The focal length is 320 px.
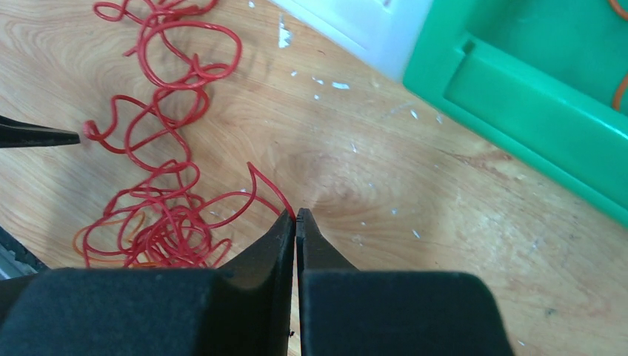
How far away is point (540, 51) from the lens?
0.399ft

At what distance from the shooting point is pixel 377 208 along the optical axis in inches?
6.01

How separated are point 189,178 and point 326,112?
0.316 ft

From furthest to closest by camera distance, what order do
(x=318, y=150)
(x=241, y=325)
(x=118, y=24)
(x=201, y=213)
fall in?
(x=118, y=24) > (x=201, y=213) > (x=318, y=150) > (x=241, y=325)

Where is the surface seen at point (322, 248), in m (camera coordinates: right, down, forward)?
(0.003, 0.022, 0.095)

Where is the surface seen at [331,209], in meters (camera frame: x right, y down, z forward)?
(0.010, 0.017, 0.162)

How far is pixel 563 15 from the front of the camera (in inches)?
4.66

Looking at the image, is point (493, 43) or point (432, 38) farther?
point (493, 43)

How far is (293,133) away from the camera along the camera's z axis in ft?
0.550

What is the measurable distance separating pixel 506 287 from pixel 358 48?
0.379 ft

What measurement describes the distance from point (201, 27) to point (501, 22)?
15.6 cm

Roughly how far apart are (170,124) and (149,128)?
0.068ft

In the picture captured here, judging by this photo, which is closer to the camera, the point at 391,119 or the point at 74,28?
the point at 391,119

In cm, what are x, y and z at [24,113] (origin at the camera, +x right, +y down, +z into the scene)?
(-23.6, -5.1, 26.1)

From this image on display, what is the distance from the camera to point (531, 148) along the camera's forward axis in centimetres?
9.9

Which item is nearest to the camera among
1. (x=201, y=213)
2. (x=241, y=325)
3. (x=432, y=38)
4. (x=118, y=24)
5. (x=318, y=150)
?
(x=241, y=325)

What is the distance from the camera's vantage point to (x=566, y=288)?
0.125m

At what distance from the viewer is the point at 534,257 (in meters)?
0.129

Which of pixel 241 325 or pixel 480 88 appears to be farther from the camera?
pixel 480 88

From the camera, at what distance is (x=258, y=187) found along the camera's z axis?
0.582 feet

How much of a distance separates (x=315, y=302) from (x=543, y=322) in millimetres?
143

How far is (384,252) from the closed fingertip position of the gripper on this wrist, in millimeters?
45

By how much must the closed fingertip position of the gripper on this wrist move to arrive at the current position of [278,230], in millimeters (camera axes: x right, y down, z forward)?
(-5, 0, -37)

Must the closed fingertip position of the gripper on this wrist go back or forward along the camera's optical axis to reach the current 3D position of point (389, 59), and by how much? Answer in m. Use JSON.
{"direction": "back", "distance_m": 0.036}

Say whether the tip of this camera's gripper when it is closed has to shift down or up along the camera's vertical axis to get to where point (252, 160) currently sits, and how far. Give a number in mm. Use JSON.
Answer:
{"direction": "up", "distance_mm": 28}

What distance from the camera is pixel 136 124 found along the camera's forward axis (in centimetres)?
21.1

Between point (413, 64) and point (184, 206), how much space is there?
0.512 ft
